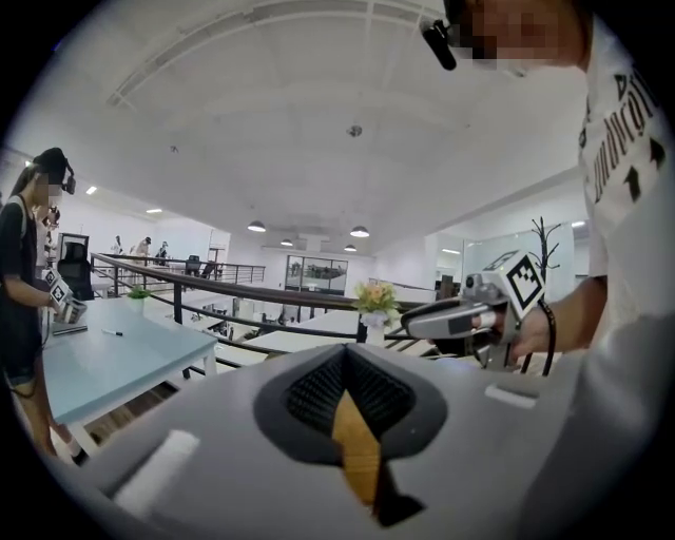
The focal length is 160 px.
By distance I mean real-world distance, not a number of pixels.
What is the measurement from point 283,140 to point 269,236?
4897mm

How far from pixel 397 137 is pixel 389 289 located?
309.7 centimetres

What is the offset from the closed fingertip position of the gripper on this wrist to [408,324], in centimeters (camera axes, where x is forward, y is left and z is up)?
(8.1, -8.0, -2.1)

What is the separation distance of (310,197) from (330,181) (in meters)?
1.030

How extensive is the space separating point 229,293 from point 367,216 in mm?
5312

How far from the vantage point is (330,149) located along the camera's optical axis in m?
2.773

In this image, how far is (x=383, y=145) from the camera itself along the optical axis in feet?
8.324

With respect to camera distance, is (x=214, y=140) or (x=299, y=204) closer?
(x=214, y=140)

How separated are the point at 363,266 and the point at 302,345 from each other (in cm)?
587.7

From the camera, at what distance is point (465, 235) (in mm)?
3371

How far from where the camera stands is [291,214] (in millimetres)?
5779

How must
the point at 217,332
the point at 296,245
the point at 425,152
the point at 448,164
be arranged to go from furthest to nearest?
1. the point at 296,245
2. the point at 217,332
3. the point at 425,152
4. the point at 448,164

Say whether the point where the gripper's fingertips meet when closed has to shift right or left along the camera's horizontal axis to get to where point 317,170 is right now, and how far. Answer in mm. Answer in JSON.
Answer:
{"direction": "left", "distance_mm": 558}

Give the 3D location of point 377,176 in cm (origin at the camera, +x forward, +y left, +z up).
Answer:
(348.5, -87.5, 219.2)

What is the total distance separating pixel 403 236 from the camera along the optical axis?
402.0 centimetres

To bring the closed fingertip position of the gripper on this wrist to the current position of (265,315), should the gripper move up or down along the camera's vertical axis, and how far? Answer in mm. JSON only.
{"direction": "down", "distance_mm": 2298}

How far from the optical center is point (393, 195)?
4143mm

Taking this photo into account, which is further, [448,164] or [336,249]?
[336,249]

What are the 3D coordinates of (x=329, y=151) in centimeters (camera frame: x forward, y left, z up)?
(283.6, 23.2, 238.7)

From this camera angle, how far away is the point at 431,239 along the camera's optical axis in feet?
11.354

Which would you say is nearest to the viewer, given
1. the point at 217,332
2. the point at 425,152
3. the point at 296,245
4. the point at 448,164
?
the point at 448,164

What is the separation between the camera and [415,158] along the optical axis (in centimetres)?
272.3

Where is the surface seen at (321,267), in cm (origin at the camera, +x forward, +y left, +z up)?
(775.3, 97.2, -1.6)

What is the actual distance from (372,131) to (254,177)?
10.472 ft

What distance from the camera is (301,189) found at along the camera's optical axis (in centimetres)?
423.2

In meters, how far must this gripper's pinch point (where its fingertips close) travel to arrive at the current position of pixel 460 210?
2.704

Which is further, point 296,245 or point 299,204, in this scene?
point 296,245
